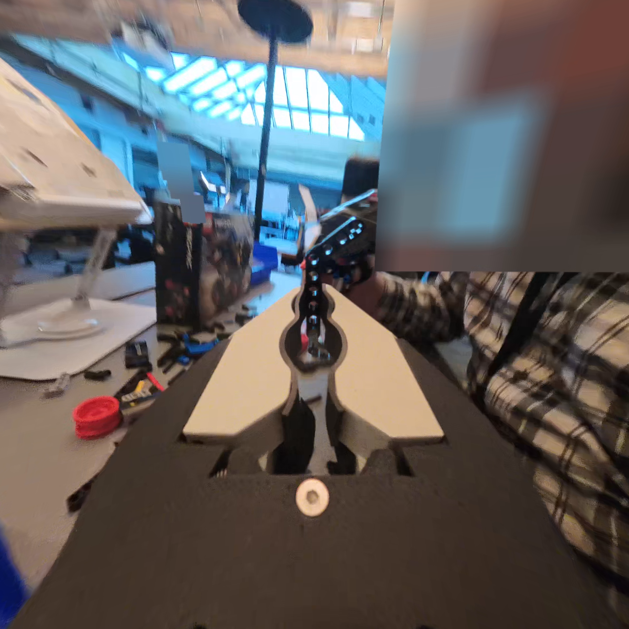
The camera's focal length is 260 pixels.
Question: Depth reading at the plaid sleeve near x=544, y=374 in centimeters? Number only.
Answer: 27.8

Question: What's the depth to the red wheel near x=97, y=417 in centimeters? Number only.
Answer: 21.7

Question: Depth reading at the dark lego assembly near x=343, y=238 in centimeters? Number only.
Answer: 16.2

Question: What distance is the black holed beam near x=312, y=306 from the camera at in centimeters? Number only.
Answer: 13.2

